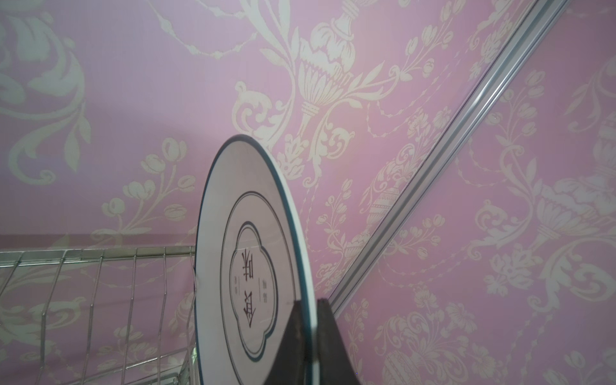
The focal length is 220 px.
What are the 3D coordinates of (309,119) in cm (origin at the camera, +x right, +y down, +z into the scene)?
(0.3, -8.7, 27.3)

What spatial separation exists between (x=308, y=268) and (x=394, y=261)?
1.671 feet

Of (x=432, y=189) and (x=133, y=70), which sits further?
(x=432, y=189)

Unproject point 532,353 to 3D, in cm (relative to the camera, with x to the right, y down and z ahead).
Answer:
(35.1, 23.6, 34.1)

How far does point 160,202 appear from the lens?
241mm

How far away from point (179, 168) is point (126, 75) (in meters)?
0.087

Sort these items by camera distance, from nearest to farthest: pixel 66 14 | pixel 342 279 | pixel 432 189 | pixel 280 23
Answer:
1. pixel 66 14
2. pixel 280 23
3. pixel 432 189
4. pixel 342 279

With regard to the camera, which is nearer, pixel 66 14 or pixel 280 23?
pixel 66 14

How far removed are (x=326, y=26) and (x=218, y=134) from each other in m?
0.155

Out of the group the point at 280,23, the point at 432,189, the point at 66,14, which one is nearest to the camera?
the point at 66,14

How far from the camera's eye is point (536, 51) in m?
0.361

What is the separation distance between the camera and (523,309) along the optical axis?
1.158ft

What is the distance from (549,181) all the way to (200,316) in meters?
0.516

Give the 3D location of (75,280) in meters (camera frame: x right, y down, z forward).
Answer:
(-0.258, 0.091, 0.244)

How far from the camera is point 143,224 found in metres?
0.247

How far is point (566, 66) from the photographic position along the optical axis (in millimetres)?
334

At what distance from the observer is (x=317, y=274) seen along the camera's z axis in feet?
1.690

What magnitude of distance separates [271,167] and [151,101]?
6.63 inches

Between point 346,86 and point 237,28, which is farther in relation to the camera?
point 346,86

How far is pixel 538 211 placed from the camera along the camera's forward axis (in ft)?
1.139

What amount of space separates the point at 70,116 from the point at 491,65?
1.900 ft

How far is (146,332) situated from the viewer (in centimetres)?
34.0

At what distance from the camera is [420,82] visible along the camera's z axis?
326 mm
